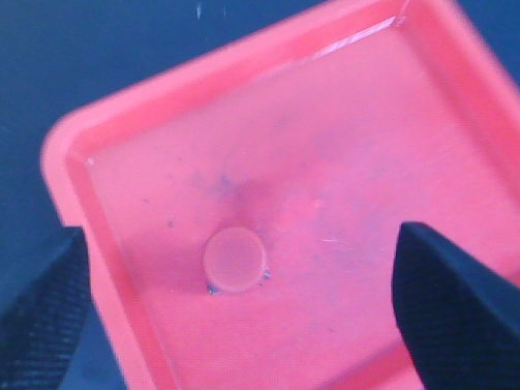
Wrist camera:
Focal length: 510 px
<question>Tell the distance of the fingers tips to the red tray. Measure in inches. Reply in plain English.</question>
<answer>roughly 12.2 in</answer>
